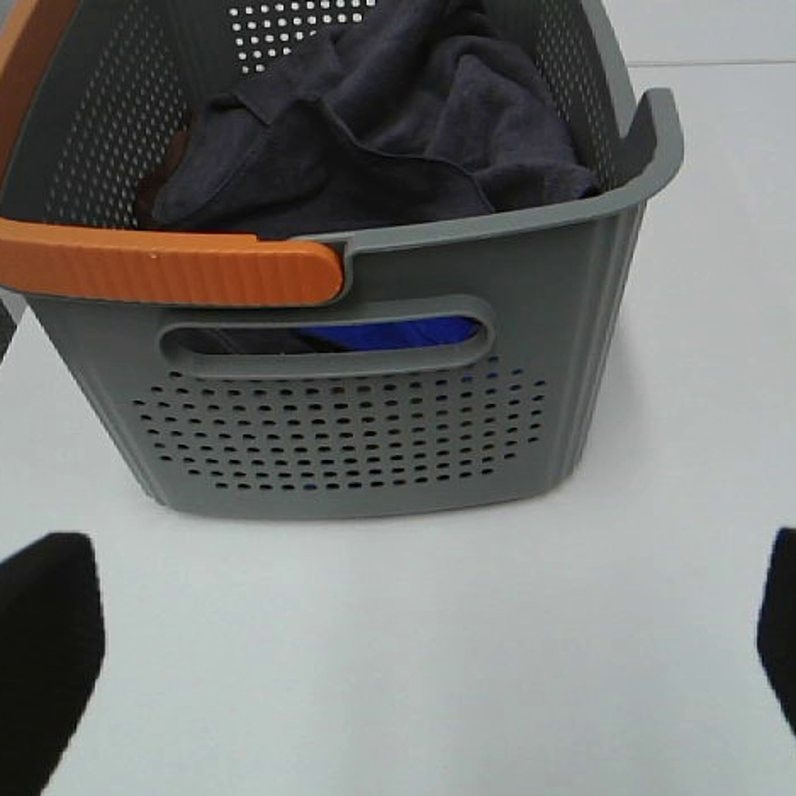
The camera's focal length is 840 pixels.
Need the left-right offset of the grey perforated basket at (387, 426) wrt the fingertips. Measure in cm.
left 1.6 cm
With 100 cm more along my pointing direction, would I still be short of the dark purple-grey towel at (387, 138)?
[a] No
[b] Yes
a
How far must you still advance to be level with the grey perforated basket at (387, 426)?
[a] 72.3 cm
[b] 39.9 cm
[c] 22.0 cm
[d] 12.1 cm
c
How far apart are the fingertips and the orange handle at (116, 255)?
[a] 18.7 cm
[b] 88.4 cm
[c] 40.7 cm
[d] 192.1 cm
a
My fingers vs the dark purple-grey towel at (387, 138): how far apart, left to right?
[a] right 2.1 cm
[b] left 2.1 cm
b
